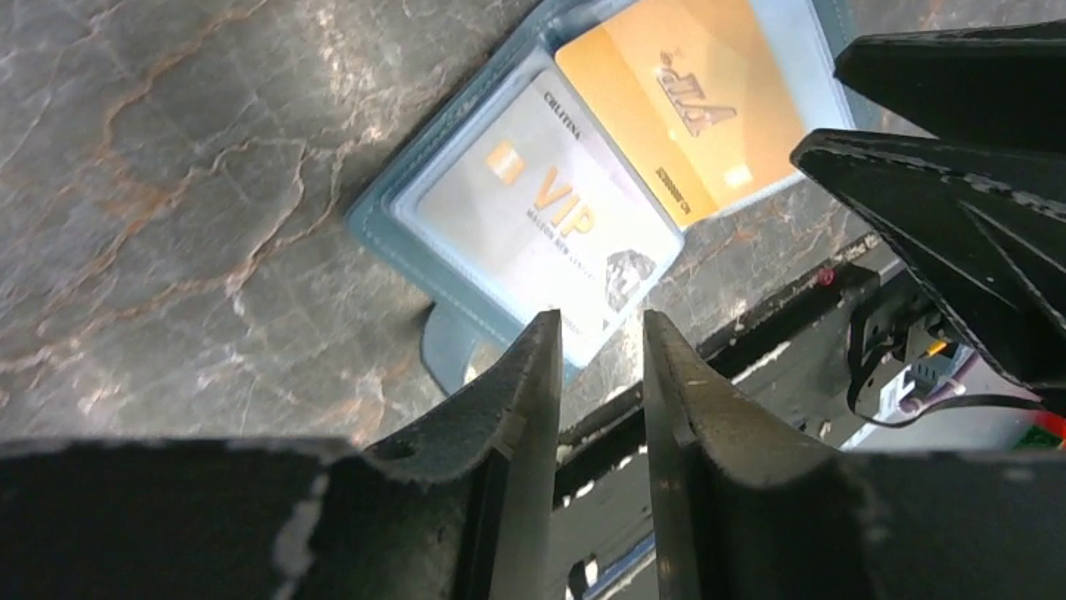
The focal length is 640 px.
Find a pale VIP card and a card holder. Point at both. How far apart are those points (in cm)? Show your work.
Pale VIP card: pixel (541, 215), depth: about 19.2 cm
Card holder: pixel (510, 173), depth: about 18.1 cm
Gap in the image plane: about 1.4 cm
Depth gap = 19.2 - 18.1 = 1.1 cm
Total distance = sqrt(gap in the image plane^2 + depth gap^2) = sqrt(1.4^2 + 1.1^2) = 1.8 cm
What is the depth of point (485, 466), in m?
0.063
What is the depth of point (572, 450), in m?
0.260
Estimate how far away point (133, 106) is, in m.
0.132
